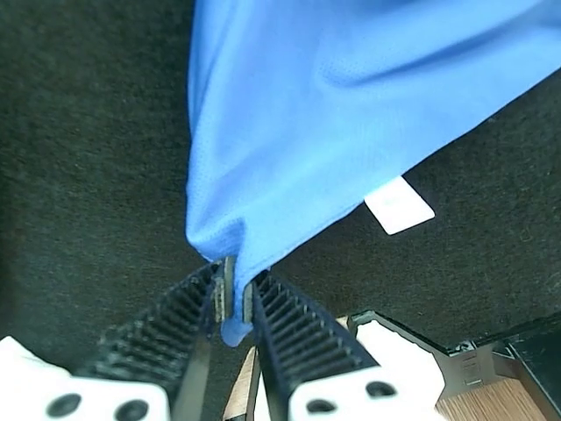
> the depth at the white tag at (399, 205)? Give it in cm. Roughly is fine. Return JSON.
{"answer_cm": 19}
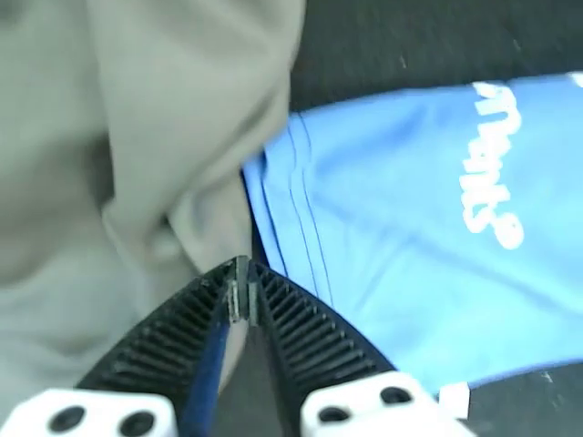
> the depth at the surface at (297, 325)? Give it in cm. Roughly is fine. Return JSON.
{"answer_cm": 10}
